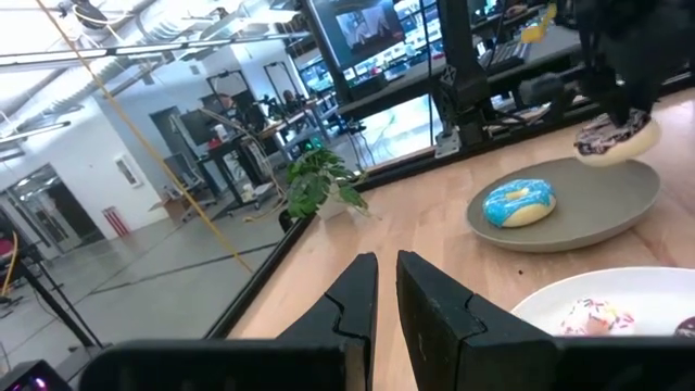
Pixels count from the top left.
**Question:** What's the depth to the donut seen at (614,137)? Round it.
**Answer:** 36 cm

**Question:** How far is the donut seen at (614,137) laterally from where the fingertips are? Round it.
**Answer:** right by 26 cm

